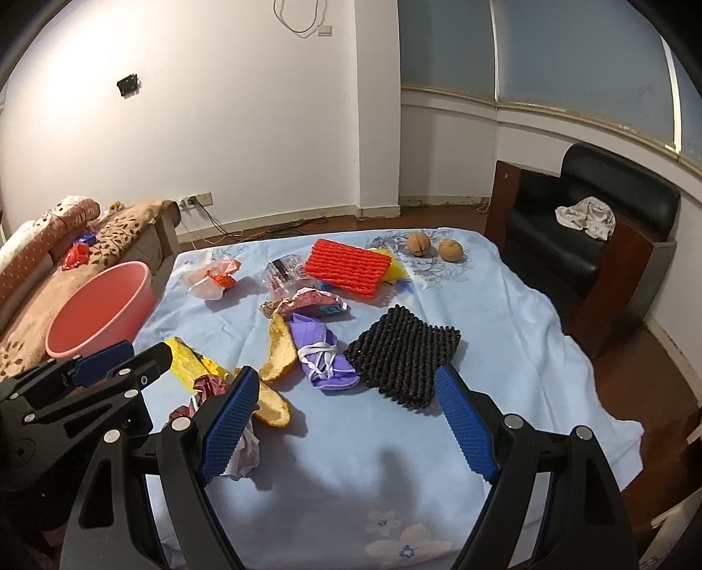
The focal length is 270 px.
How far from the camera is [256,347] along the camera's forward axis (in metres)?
0.265

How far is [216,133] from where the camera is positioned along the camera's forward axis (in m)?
1.324

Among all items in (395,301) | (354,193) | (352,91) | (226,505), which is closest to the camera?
(226,505)

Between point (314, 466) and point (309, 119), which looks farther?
point (309, 119)

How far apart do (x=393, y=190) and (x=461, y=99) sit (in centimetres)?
99.7

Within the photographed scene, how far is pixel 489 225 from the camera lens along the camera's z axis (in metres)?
1.280

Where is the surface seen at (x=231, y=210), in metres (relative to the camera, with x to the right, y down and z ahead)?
(-0.803, -0.595, 1.655)

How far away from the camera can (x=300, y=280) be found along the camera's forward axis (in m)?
0.316

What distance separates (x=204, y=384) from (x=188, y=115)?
5.954 ft

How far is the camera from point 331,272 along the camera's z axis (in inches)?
12.06

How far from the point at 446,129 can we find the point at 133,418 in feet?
7.449

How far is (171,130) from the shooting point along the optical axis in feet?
3.952

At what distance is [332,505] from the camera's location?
142mm

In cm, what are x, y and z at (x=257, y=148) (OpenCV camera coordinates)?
(-58.1, -95.0, 146.1)

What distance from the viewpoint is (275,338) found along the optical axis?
0.255m

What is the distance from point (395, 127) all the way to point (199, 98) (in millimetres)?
1269

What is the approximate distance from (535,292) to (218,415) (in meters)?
0.370

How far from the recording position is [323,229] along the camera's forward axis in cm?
168.1

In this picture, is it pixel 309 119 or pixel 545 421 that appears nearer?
pixel 545 421

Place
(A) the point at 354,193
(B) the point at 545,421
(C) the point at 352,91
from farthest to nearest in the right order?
(A) the point at 354,193 > (C) the point at 352,91 > (B) the point at 545,421

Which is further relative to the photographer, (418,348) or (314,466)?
(418,348)

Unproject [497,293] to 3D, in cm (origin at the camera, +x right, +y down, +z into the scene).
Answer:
(19.3, -0.6, 31.4)

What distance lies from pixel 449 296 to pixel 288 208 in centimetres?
164.8
